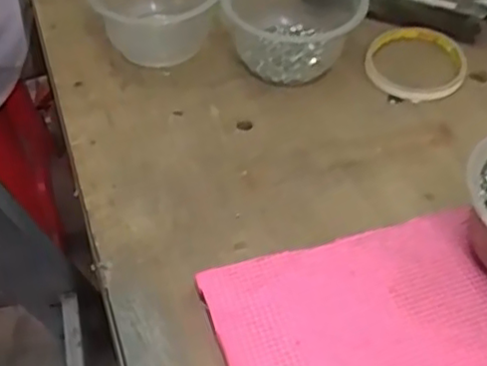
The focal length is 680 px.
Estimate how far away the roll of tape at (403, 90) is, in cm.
57.6
